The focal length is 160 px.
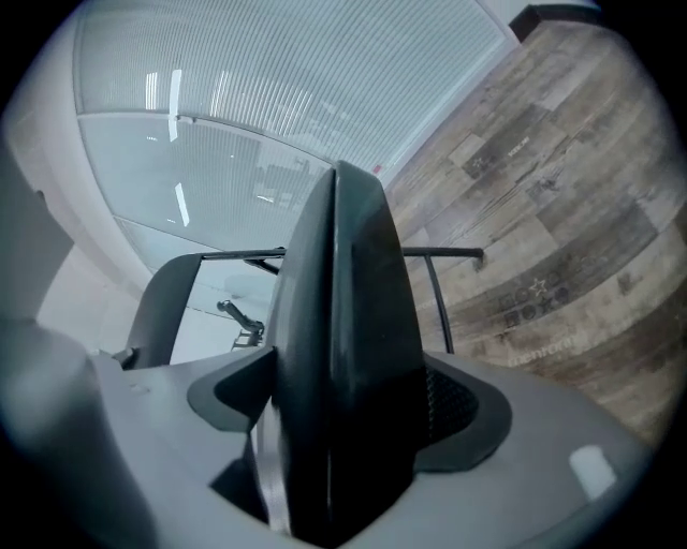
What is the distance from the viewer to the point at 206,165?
70.5cm

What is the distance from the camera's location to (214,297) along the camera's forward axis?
241.5 centimetres

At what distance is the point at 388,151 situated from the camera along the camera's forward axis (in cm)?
70.5

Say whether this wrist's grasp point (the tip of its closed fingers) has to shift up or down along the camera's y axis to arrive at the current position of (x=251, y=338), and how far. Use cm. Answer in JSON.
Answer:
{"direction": "down", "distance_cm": 102.9}

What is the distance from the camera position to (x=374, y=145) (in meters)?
0.682

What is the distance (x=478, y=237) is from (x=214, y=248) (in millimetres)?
1886

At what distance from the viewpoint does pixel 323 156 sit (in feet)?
2.415

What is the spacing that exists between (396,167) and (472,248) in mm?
652

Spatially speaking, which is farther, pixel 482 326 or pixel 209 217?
pixel 209 217

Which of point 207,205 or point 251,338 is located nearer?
point 207,205

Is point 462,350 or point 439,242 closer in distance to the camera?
point 462,350

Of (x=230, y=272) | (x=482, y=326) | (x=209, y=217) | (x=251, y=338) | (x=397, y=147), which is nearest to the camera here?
(x=482, y=326)

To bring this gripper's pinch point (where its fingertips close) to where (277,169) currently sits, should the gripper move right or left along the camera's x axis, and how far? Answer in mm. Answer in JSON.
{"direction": "left", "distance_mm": 353}

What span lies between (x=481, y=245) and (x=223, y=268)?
215.9 centimetres

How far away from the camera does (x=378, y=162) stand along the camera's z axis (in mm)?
758

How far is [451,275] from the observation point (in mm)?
416

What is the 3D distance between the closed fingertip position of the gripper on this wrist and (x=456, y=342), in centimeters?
40.9

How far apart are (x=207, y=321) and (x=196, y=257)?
415.0 cm

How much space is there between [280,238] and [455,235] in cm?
120.8

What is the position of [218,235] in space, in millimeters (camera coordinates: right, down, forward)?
(-1073, -328, 1205)

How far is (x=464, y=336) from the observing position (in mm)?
336

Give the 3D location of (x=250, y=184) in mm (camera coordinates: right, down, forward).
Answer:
(-561, -547, 860)

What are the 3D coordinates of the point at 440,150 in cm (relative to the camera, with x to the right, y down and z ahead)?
(42.4, -52.2, 53.0)

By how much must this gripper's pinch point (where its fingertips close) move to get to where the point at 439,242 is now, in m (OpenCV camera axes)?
(0.329, -0.151, 0.372)

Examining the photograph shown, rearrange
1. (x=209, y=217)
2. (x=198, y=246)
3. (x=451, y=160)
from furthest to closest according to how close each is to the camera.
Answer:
(x=198, y=246) > (x=209, y=217) > (x=451, y=160)

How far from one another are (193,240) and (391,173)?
5.793ft

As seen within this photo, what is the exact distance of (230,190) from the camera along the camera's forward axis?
0.873 metres
